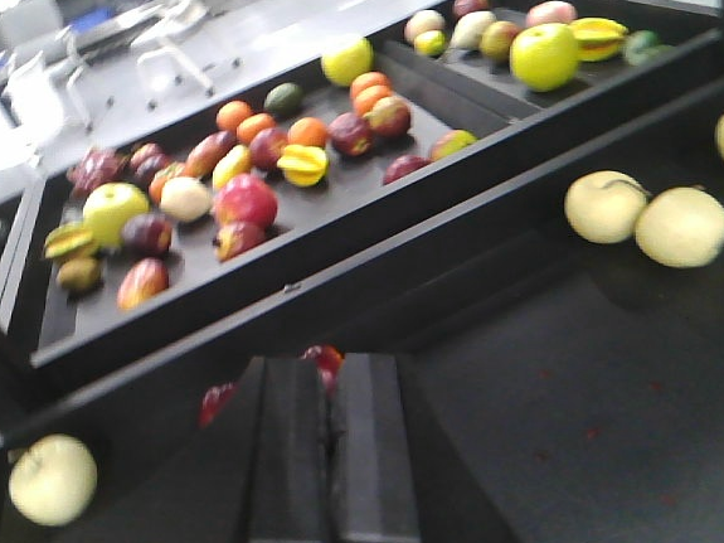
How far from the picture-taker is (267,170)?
1125 mm

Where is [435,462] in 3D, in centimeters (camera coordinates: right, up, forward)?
(1.0, -2.8, 9.2)

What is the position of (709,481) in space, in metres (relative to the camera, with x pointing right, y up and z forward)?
(0.258, -0.156, 0.488)

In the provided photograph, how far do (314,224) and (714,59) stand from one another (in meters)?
0.602

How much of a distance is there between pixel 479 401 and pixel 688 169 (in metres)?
0.419

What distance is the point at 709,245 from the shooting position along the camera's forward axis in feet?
2.037

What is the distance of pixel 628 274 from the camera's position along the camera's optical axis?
683 mm

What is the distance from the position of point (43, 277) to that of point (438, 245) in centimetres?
71.6

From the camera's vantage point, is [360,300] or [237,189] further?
[237,189]

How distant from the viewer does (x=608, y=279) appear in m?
0.686

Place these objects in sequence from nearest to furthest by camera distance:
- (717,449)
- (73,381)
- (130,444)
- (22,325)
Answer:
(717,449) < (130,444) < (73,381) < (22,325)

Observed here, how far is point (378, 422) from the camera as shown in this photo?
99 millimetres

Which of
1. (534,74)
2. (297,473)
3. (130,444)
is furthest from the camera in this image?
(534,74)

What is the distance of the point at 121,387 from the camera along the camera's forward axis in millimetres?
698

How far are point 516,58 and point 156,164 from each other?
697 millimetres

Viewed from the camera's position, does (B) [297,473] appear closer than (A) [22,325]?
Yes

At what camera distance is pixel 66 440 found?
0.662 meters

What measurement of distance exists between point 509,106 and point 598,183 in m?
0.326

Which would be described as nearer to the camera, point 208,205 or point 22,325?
point 22,325

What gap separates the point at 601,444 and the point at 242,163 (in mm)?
793

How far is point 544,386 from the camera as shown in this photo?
1.982 ft

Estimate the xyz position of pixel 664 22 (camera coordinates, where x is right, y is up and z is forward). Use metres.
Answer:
(0.483, 0.401, 1.011)

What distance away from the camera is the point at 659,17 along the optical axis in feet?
3.333
